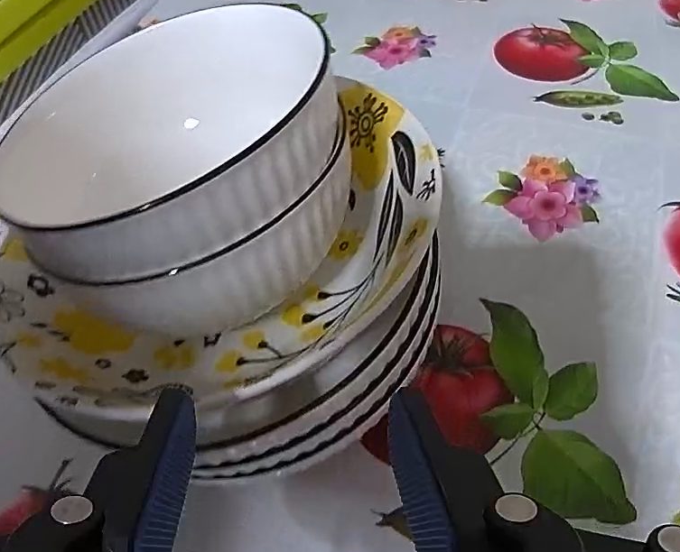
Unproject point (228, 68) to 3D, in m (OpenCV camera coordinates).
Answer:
(-0.041, -0.077, 0.192)

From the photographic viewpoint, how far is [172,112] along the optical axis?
0.655ft

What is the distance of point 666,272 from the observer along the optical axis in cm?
22.9

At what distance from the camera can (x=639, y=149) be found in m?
0.276

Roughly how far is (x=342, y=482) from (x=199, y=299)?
0.342 ft

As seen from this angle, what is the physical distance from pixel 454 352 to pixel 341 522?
8.5cm

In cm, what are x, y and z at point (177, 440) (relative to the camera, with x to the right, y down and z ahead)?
(-3.1, 3.2, 10.1)

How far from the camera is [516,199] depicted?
0.273 metres

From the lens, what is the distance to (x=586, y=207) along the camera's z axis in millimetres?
261

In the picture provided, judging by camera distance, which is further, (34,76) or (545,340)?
(34,76)

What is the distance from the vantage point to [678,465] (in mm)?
180

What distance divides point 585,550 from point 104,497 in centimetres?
7.7

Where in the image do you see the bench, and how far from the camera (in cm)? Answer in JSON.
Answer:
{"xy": [649, 152], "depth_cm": 27.2}

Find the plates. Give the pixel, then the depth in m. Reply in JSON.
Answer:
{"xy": [360, 360], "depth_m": 0.166}

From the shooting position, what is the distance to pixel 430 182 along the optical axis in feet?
0.579

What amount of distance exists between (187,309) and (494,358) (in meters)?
0.134

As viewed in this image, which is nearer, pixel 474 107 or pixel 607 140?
pixel 607 140

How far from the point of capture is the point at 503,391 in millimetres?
218

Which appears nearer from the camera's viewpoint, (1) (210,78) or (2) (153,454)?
(2) (153,454)
